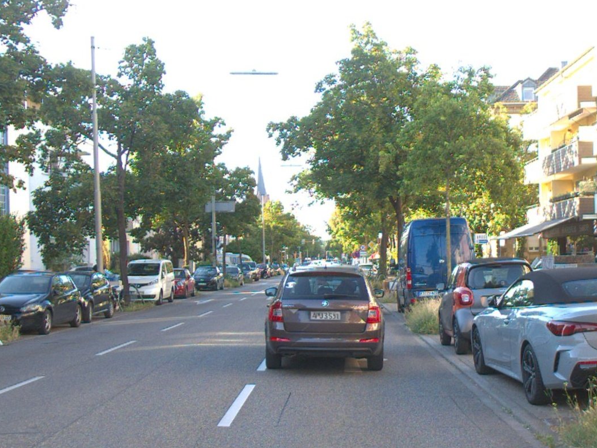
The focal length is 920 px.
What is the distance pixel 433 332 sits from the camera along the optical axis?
66.3ft

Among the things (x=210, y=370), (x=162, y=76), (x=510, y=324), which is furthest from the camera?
(x=162, y=76)

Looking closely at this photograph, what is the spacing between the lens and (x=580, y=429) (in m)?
7.71

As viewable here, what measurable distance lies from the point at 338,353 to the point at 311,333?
0.44 m

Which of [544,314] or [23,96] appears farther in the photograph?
[23,96]

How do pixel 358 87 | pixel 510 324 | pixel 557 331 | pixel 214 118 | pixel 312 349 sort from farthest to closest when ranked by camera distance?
1. pixel 214 118
2. pixel 358 87
3. pixel 312 349
4. pixel 510 324
5. pixel 557 331

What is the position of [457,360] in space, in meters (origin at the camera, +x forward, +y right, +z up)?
(14.66, 2.55, -2.08)

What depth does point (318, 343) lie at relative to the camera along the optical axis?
1224cm

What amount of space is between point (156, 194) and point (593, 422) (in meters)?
28.2

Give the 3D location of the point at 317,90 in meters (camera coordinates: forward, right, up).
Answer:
(40.42, 0.81, 5.52)

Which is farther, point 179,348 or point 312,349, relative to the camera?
point 179,348

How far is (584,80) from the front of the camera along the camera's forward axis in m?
50.5

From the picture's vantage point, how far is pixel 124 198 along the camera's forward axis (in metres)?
38.6

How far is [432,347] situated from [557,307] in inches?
302

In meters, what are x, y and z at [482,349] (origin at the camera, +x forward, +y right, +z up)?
(12.80, 2.59, -1.68)

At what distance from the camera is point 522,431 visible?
851 centimetres

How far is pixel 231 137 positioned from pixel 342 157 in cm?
1590

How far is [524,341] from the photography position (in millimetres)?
9949

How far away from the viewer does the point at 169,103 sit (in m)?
38.2

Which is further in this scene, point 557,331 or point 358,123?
point 358,123

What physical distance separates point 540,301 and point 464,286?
17.5 feet

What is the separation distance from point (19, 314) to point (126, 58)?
14.8 meters

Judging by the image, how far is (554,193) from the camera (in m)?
53.4
